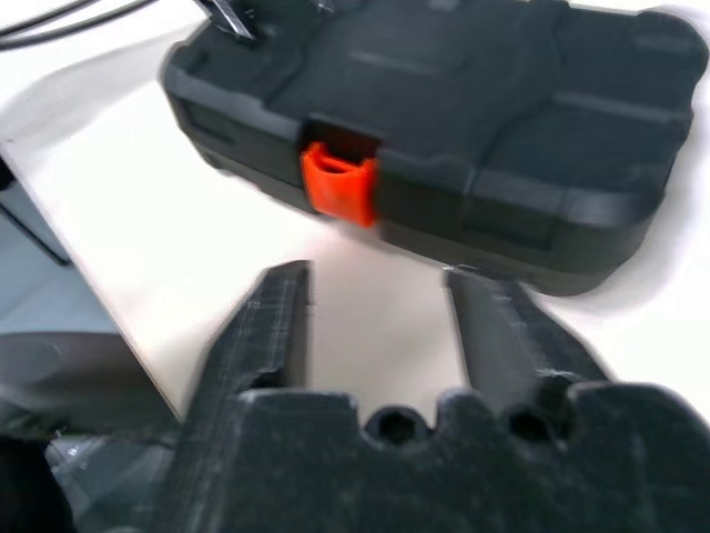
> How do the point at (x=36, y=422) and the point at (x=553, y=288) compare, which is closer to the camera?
The point at (x=553, y=288) sits closer.
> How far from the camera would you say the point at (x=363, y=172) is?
Roughly 16.3 cm from the viewpoint.
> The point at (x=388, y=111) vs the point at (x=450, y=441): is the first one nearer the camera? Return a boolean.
false
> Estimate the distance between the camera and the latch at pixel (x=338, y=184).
It's about 16.8 cm away.
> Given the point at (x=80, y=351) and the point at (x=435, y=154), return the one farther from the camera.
The point at (x=80, y=351) sits farther back.
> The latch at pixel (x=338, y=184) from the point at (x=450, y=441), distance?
My estimate is 12.5 cm.
